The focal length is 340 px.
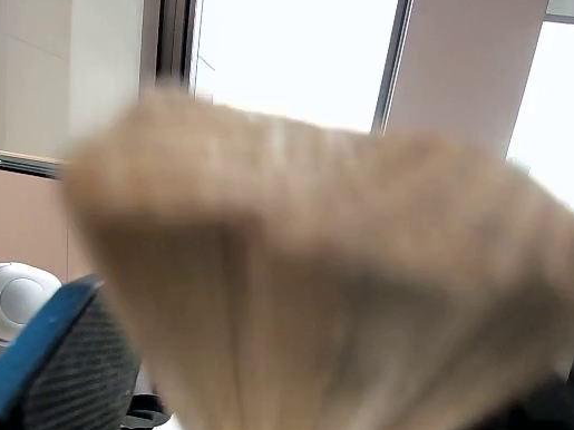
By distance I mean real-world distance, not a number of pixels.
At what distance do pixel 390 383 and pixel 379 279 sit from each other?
0.02 m

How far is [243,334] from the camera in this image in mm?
53

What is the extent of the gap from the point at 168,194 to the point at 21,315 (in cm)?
29.0

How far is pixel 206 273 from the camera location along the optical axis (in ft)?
0.18

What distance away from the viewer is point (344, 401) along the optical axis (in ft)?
0.17

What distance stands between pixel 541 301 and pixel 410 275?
1.24 inches

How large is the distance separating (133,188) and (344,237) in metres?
0.04

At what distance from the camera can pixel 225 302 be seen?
53 millimetres

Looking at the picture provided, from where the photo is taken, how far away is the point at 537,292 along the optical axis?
0.230 ft

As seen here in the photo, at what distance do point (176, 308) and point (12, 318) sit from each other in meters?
0.29

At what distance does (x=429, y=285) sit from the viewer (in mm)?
59

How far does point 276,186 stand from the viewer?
2.89 inches

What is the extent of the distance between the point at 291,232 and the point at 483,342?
0.121 ft

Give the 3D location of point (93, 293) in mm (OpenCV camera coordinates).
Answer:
(-35, 14, 60)

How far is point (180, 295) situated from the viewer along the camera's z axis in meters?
0.05

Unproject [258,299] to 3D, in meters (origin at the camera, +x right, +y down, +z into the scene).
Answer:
(-0.005, 0.013, 0.053)

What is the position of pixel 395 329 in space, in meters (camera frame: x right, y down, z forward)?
(0.018, 0.019, 0.054)

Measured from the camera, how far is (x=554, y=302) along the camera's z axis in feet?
0.23
